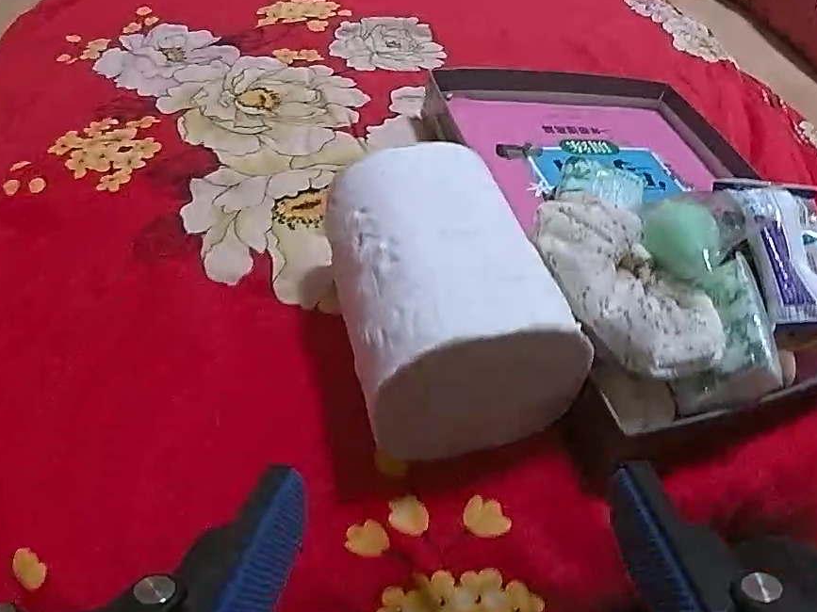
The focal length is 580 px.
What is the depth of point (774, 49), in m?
0.746
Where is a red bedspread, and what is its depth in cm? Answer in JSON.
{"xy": [73, 337], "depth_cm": 25.0}
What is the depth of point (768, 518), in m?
0.256
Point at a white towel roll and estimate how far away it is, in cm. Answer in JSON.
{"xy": [470, 349], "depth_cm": 19.8}
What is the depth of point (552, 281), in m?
0.230
